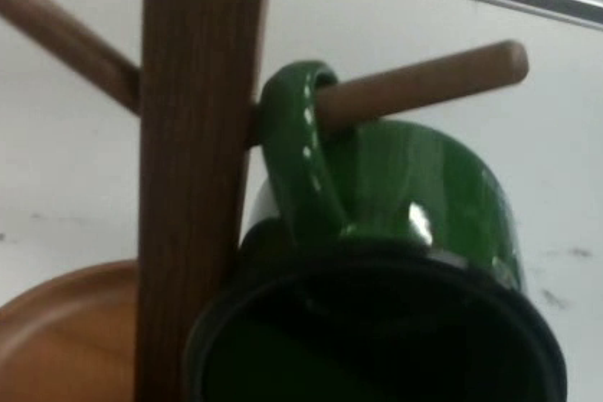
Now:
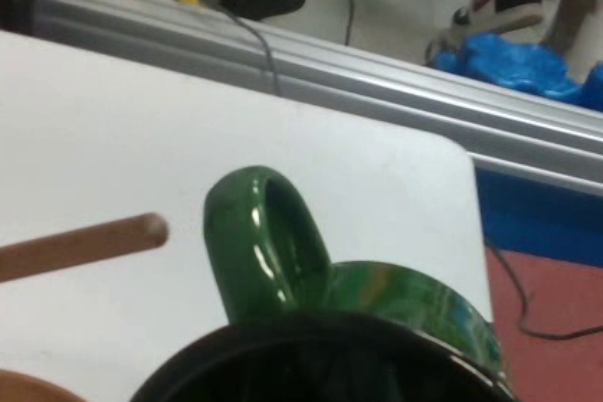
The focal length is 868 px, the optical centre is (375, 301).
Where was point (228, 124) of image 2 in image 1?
[402, 23]
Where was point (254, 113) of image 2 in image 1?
[427, 12]
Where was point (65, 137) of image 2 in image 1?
hidden
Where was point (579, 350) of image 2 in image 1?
out of view
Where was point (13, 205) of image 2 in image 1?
hidden
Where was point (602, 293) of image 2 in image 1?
out of view
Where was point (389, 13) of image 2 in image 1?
out of view
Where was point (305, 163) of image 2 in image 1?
hidden
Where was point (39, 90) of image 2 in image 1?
out of view
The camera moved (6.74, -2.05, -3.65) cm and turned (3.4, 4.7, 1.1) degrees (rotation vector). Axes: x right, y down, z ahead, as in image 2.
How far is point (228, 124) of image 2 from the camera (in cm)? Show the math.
Same point in image 1: (402, 23)
Lens distortion: small
Without the rotation = (402, 23) rotated by (-3.4, -4.7, -1.1) degrees = (326, 79)
Parallax in x = 326 - 228 = 98 px
Pixels from centre = 326 - 375 = -49 px
Depth = (focal length · move right - pixels from centre · move ahead) / parallax = (868 · 6.74 - (-49) · (-3.65)) / 98 = (5850.32 - 178.85) / 98 = 5671.47 / 98 = 57.9 cm
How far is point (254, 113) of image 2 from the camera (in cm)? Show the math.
Same point in image 1: (427, 12)
Lens distortion: small
Without the rotation = (427, 12) rotated by (-3.4, -4.7, -1.1) degrees = (350, 68)
Parallax in x = 350 - 254 = 96 px
Pixels from centre = 350 - 375 = -25 px
Depth = (focal length · move right - pixels from centre · move ahead) / parallax = (868 · 6.74 - (-25) · (-3.65)) / 96 = (5850.32 - 91.25) / 96 = 5759.07 / 96 = 60.0 cm
